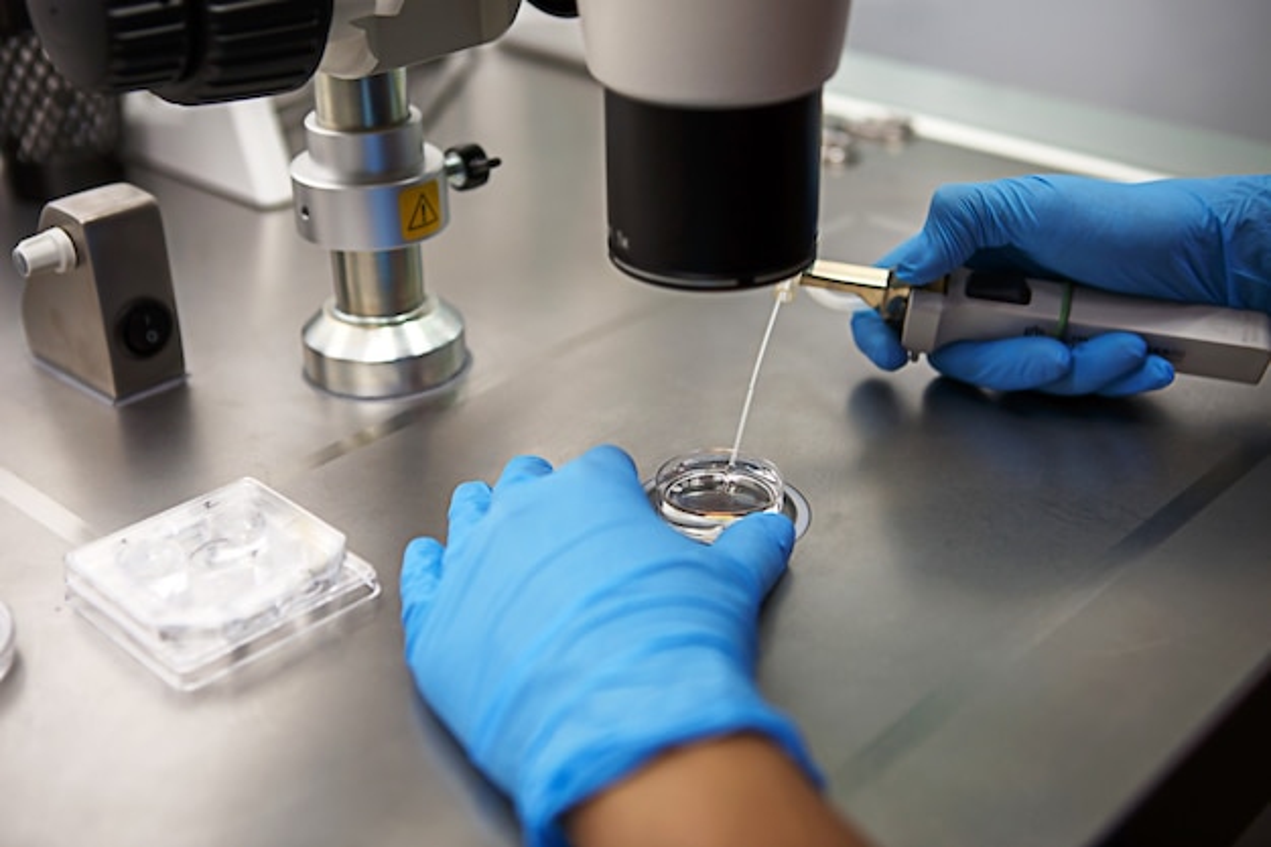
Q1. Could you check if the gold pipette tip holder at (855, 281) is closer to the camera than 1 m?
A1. yes

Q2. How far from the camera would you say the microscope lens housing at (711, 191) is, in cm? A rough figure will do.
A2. 56 cm from the camera.

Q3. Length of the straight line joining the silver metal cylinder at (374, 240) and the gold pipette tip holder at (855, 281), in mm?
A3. ~160 mm

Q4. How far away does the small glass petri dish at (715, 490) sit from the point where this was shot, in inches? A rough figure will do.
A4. 26 in or so.

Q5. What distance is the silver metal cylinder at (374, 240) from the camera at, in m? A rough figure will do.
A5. Maybe 0.69 m.

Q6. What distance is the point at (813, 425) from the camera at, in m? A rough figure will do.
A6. That's 0.71 m.

